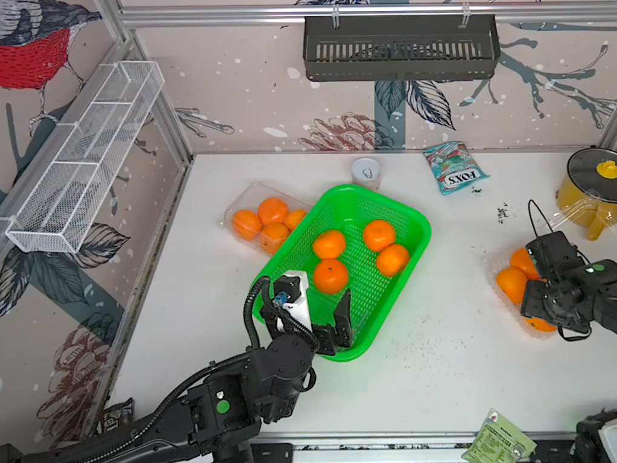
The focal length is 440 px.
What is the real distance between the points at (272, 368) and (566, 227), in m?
0.732
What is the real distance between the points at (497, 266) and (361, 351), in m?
0.380
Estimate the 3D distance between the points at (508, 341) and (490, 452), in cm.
21.6
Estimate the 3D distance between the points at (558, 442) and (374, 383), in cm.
33.9
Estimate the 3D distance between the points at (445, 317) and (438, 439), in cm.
22.8
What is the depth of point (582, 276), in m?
0.604
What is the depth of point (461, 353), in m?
0.884
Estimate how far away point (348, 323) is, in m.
0.663
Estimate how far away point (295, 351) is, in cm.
54.4
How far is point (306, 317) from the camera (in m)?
0.630
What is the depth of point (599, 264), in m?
0.627
